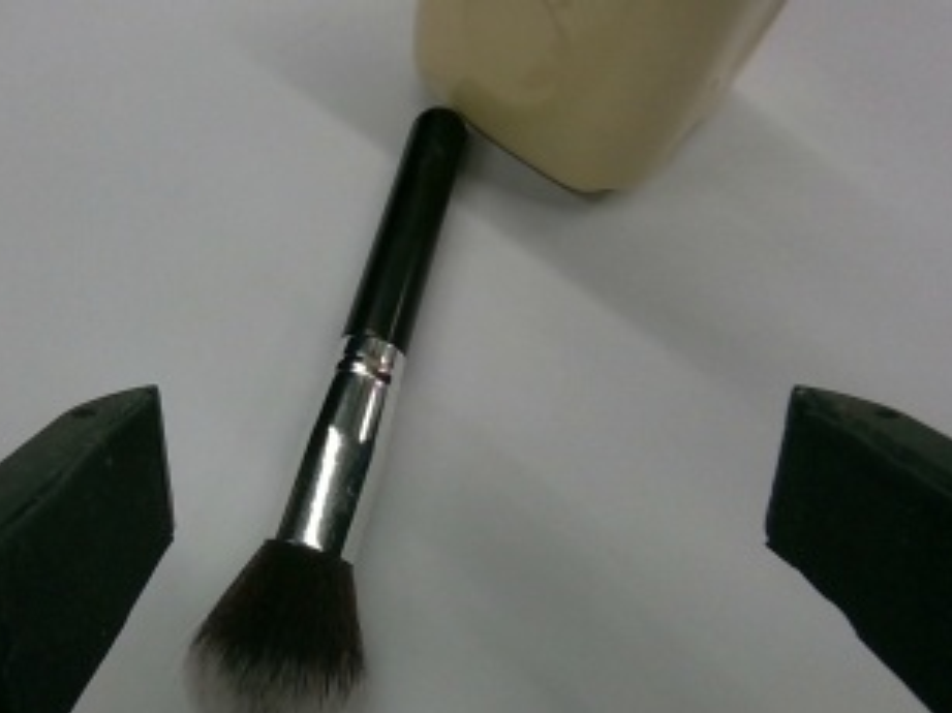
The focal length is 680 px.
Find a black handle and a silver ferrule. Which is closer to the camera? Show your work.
Black handle: at (382, 311), depth ≈ 16.1 cm
Silver ferrule: at (324, 519), depth ≈ 14.0 cm
Depths: 14.0 < 16.1
Answer: silver ferrule
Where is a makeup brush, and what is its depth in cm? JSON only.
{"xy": [274, 661], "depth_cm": 12.6}
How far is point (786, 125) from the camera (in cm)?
21.1
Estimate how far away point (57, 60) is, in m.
0.21
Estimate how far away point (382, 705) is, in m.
0.14
